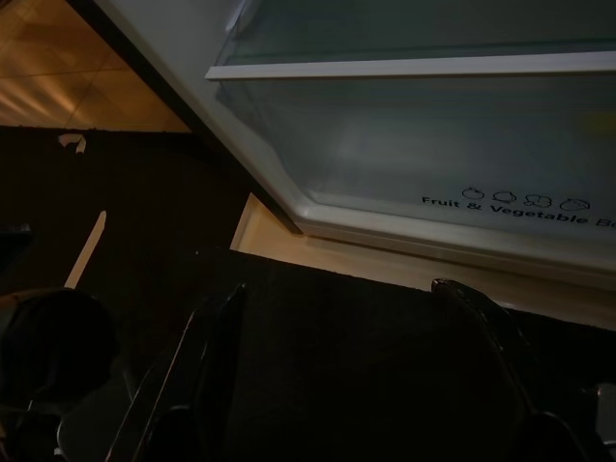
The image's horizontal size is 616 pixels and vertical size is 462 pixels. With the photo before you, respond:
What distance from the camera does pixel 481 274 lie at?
47.8 cm

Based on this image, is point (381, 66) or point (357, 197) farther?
point (357, 197)

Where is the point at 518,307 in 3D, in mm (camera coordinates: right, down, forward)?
(248, 90, 459)

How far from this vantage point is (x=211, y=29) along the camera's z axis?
12.20 inches

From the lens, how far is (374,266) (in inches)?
21.40

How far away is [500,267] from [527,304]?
0.201ft

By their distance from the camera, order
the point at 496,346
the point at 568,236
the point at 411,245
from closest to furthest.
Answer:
1. the point at 496,346
2. the point at 568,236
3. the point at 411,245

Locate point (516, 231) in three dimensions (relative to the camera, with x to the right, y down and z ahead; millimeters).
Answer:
(210, 0, 392)

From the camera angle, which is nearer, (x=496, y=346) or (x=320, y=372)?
(x=496, y=346)

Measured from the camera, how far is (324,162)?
39.4 cm

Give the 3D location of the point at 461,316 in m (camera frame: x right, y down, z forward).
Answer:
(0.035, 0.020, 0.090)

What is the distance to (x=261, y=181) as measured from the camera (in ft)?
1.406

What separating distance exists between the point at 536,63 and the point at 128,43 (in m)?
0.249

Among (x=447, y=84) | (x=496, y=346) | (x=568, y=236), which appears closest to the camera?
(x=496, y=346)

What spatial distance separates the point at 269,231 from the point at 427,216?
0.284 metres

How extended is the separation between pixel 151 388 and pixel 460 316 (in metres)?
0.067

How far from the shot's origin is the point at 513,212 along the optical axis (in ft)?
1.195

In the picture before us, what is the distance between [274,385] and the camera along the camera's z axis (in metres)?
0.531

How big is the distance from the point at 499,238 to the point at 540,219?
0.049 metres

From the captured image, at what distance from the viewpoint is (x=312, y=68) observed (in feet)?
0.808

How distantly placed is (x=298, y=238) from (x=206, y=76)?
349 millimetres

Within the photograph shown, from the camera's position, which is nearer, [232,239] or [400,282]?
[400,282]

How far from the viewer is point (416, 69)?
21.4cm
